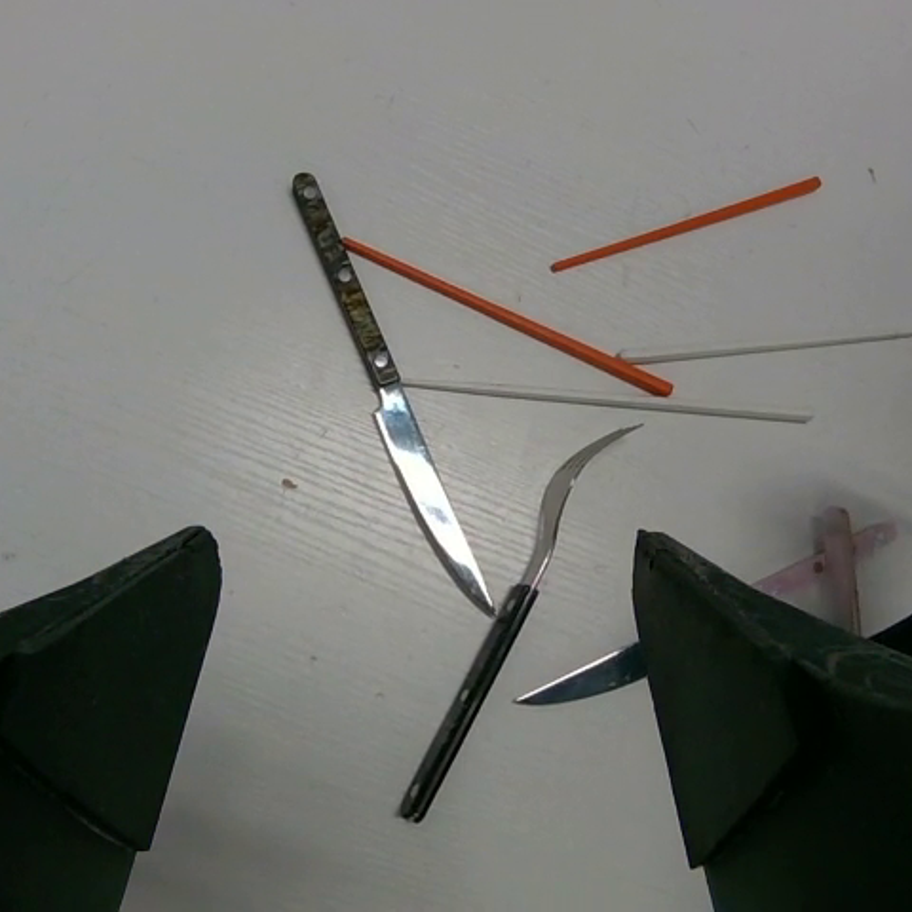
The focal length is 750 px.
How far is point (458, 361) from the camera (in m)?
0.375
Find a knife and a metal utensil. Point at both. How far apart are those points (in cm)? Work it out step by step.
Knife: at (398, 426), depth ~ 36.0 cm
Metal utensil: at (436, 764), depth ~ 32.9 cm
Gap across the image ~ 15.2 cm
Depth gap = 36.0 - 32.9 = 3.1 cm
Distance = sqrt(gap across the image**2 + depth gap**2) = sqrt(15.2**2 + 3.1**2) = 15.5 cm
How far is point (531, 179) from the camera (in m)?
0.406
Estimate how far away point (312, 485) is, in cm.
34.6
